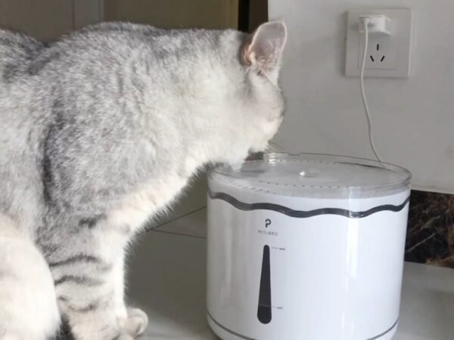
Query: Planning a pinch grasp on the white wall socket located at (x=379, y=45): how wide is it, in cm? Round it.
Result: 10
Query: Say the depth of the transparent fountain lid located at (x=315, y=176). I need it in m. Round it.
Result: 0.83
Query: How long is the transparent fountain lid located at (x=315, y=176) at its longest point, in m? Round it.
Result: 0.20
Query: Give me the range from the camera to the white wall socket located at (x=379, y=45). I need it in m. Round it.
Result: 1.00
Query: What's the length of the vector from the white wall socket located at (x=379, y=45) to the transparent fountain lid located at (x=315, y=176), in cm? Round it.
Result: 25
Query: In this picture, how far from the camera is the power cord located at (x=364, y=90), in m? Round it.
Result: 1.02
